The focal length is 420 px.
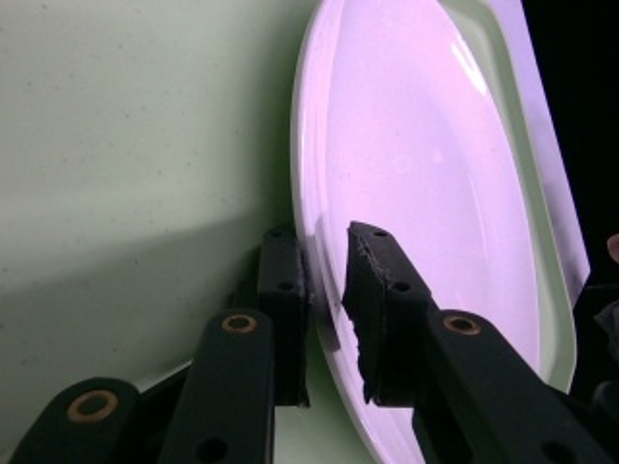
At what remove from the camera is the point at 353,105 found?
13.5 centimetres

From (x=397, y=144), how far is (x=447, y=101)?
61 millimetres

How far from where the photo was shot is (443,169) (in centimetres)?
19.6

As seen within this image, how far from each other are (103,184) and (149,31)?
0.04 m

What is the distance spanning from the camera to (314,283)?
0.09m

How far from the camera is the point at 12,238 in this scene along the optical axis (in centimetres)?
6.6

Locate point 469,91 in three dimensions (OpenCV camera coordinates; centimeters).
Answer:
(8.2, -7.3, 22.0)

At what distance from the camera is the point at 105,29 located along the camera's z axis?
0.274 ft

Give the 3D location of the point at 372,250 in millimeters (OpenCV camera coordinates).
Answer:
(13, 4, 87)

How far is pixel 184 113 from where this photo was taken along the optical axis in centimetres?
9.6

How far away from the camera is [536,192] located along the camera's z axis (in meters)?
0.33

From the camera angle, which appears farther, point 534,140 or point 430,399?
point 534,140

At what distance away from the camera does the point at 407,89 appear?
7.00 inches

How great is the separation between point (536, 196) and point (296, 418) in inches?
11.54

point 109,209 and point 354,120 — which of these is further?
point 354,120

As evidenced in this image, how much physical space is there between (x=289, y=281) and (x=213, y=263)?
29 millimetres

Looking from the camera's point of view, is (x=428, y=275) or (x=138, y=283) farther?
(x=428, y=275)

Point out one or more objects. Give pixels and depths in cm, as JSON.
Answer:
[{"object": "tray", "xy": [72, 174], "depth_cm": 7.4}, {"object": "plate", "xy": [418, 165], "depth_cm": 17.6}]
